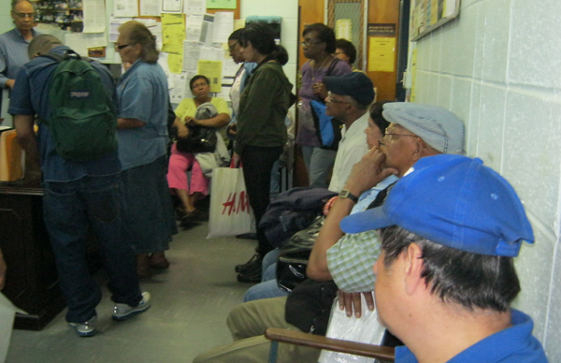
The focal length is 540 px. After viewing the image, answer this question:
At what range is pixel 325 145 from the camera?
3.37 metres

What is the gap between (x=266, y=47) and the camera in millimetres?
3158

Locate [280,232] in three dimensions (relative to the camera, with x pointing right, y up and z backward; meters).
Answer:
(0.00, -0.20, -2.06)

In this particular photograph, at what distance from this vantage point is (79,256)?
96.7 inches

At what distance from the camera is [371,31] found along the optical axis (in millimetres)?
4828

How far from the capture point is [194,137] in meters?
4.55

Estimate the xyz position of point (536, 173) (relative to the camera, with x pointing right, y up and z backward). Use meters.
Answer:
(0.43, 0.01, -0.91)

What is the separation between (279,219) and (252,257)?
52.4 inches

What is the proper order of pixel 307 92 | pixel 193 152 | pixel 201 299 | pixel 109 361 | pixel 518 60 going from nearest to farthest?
pixel 518 60 → pixel 109 361 → pixel 201 299 → pixel 307 92 → pixel 193 152

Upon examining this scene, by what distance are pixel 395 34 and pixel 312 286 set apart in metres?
3.72

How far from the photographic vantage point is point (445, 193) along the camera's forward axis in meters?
0.74

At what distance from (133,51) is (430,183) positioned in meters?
2.53

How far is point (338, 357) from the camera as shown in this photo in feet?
4.64

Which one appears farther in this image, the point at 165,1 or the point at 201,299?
the point at 165,1

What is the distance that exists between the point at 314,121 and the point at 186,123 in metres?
1.54

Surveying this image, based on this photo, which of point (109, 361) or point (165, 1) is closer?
point (109, 361)

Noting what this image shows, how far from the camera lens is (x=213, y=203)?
3.45 meters

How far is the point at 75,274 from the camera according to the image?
2.46 metres

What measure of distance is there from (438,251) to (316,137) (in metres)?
3.00

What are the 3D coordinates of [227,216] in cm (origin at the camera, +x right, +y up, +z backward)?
(-34, -23, -349)

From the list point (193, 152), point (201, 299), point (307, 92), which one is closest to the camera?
point (201, 299)

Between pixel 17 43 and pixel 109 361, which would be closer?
pixel 109 361

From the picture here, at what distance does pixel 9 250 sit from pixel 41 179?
38 centimetres
